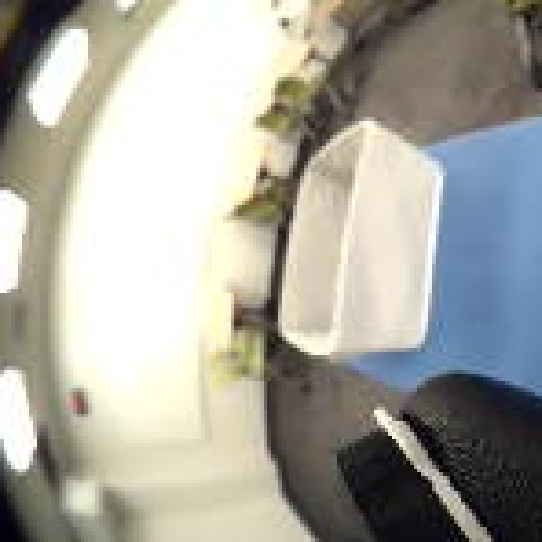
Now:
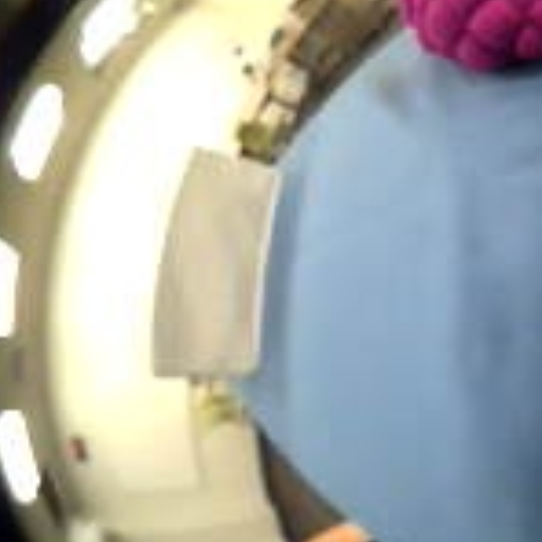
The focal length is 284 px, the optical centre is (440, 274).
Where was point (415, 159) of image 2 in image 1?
out of view
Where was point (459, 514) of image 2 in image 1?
out of view
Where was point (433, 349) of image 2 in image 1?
out of view
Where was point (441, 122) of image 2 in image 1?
out of view
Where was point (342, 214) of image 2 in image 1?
out of view
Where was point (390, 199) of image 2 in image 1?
out of view
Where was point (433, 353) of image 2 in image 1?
out of view
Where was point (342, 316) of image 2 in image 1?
out of view
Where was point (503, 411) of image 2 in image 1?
out of view
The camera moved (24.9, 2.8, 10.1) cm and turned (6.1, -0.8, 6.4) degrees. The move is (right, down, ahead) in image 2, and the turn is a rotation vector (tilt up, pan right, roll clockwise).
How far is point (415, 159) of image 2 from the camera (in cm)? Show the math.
Match in image 1: out of view, so can't triangulate
Estimated depth ≈ 17.1 cm
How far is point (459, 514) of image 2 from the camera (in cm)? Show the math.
Match in image 1: out of view, so can't triangulate
Estimated depth ≈ 11.6 cm
